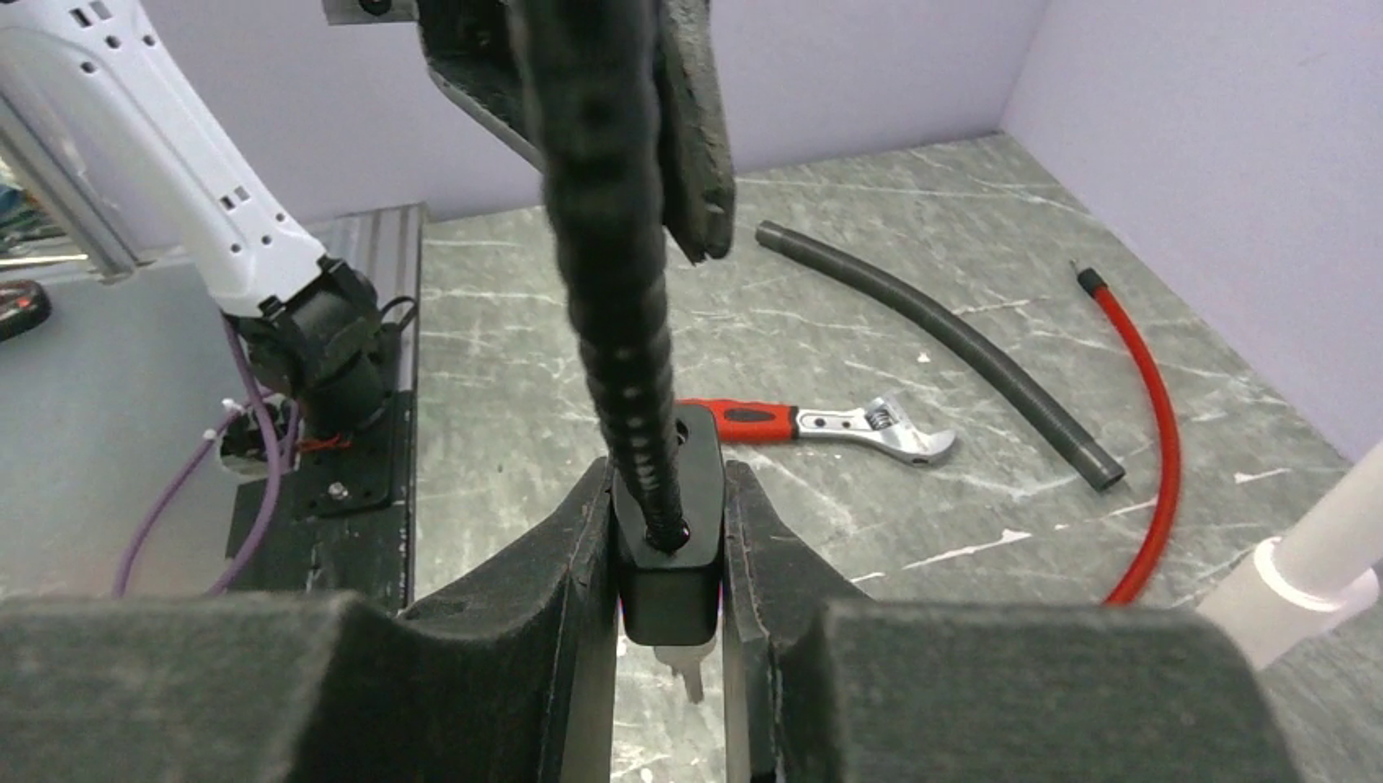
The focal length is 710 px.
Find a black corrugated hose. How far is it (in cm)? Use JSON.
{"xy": [814, 253], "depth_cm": 69.3}
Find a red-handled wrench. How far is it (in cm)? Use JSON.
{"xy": [751, 423], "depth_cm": 55.8}
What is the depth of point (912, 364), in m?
0.618
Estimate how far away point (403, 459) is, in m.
0.556
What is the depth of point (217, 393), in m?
0.604
